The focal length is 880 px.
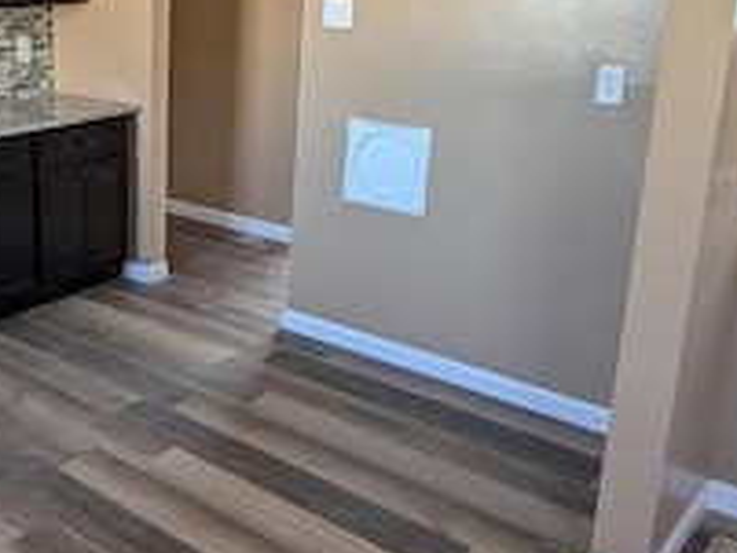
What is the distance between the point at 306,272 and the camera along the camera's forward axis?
3.82 m

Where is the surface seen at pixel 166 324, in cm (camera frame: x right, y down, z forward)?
(-90, 21, 382)

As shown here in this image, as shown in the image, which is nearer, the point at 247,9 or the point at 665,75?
the point at 665,75

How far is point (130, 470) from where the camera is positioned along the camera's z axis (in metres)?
2.74

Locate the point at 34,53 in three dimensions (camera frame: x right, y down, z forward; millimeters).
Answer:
(-1633, -1098, 4001)

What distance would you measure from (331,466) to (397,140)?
1246 mm

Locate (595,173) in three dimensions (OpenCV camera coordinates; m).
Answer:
(0.67, -0.36, 3.22)

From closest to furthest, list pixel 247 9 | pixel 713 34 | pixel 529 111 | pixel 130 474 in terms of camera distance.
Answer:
pixel 713 34 → pixel 130 474 → pixel 529 111 → pixel 247 9

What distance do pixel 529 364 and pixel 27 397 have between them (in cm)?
180

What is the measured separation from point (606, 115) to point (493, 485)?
4.00 feet

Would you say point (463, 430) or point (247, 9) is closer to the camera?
point (463, 430)

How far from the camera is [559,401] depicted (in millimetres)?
3497

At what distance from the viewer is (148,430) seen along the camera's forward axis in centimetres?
298

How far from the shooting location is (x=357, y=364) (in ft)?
12.1

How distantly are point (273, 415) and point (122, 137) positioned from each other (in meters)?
1.60

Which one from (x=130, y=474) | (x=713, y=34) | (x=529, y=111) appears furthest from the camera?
(x=529, y=111)

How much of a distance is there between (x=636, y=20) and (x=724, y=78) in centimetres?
92

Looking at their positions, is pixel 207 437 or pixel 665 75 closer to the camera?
pixel 665 75

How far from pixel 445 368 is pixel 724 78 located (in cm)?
174

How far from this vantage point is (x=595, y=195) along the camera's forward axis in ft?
10.6

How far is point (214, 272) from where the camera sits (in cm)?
451

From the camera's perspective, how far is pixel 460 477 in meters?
3.04

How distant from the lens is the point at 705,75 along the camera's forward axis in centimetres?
218
